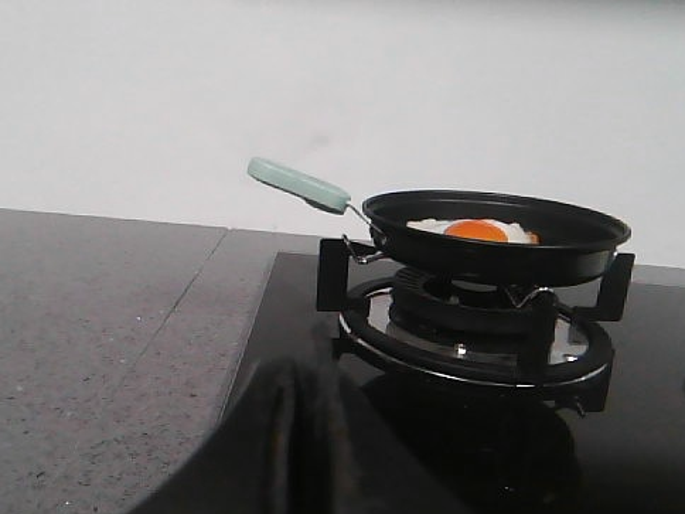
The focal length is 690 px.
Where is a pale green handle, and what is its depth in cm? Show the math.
Pixel: (296, 184)
Opposite edges: (248, 165), (349, 206)
Span in pixels = √((349 - 248)² + (206 - 165)²) = 109 px
Actual span ≈ 6.5 cm
Depth = focal length · actual span / span in pixels = 690 · 6.5 / 109 = 41.1 cm
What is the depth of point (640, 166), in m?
0.714
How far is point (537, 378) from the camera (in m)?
0.396
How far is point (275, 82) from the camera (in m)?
0.705
